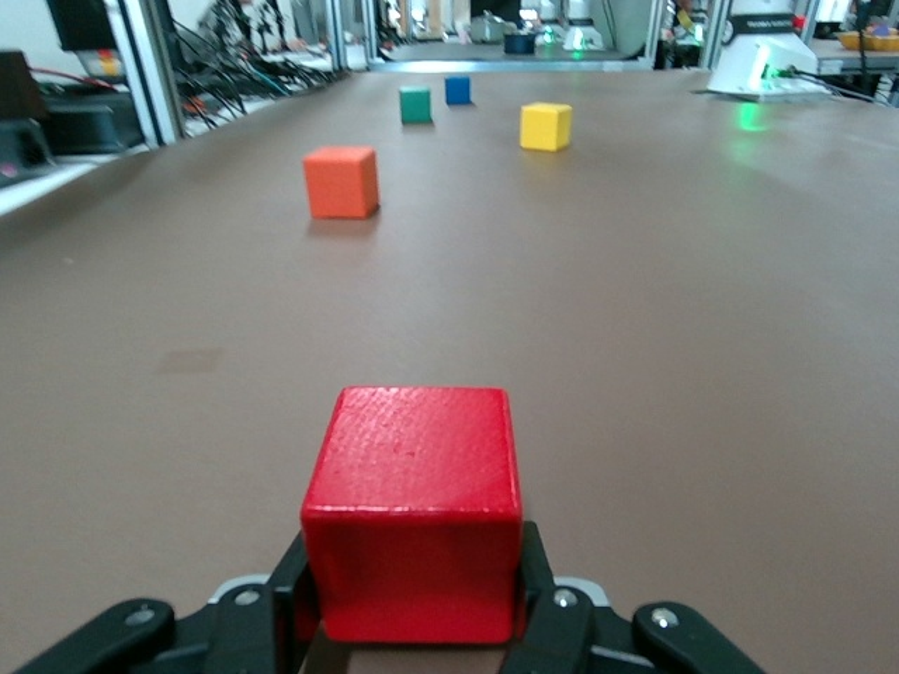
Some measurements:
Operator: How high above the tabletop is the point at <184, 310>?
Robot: 0 millimetres
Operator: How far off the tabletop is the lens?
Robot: 145 millimetres
